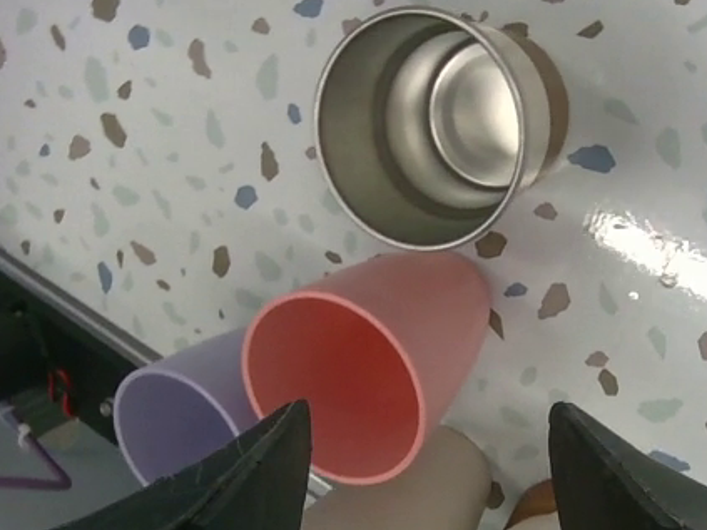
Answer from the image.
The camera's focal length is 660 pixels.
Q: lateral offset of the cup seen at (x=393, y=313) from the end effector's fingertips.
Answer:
1.3cm left
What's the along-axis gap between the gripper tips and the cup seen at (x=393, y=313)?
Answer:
Around 7.3cm
